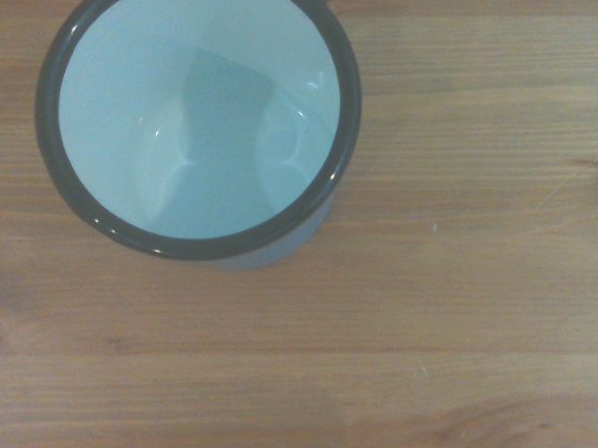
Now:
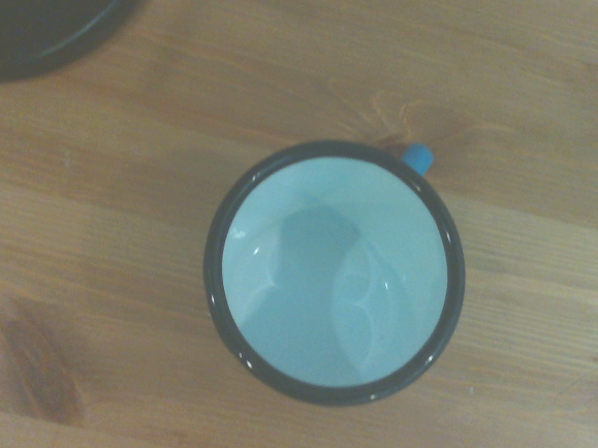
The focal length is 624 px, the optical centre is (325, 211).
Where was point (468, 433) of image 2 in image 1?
[439, 274]
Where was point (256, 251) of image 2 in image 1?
[158, 132]
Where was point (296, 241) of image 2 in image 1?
[204, 107]
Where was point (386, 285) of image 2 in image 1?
[316, 134]
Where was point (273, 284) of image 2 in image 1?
[187, 161]
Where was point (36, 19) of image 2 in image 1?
out of view
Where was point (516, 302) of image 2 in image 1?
[472, 120]
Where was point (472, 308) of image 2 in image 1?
[421, 137]
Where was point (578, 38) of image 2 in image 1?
out of view
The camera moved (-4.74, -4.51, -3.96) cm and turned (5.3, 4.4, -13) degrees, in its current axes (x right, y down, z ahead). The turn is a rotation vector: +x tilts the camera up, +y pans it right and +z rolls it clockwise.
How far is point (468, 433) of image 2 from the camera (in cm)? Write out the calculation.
Same point in image 1: (439, 274)
Lens distortion: small
With the camera's turn undone = (439, 274) rotated by (-5.3, -4.4, 13) degrees = (368, 351)
Shift in x = 368 - 468 = -100 px
Pixels from centre = 368 - 325 = 43 px
Depth = (focal length * move right - pixels from centre * move ahead) / shift = (624 * (-4.74) - 43 * (-3.96)) / (-100) = (-2957.76 - (-170.28)) / (-100) = -2787.48 / (-100) = 27.9 cm
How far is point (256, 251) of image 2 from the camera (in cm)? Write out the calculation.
Same point in image 1: (158, 132)
Lens distortion: small
With the camera's turn undone = (158, 132) rotated by (-5.3, -4.4, 13) degrees = (124, 147)
Shift in x = 124 - 256 = -132 px
Pixels from centre = 124 - 325 = -201 px
Depth = (focal length * move right - pixels from centre * move ahead) / shift = (624 * (-4.74) - (-201) * (-3.96)) / (-132) = (-2957.76 - 795.96) / (-132) = -3753.72 / (-132) = 28.4 cm
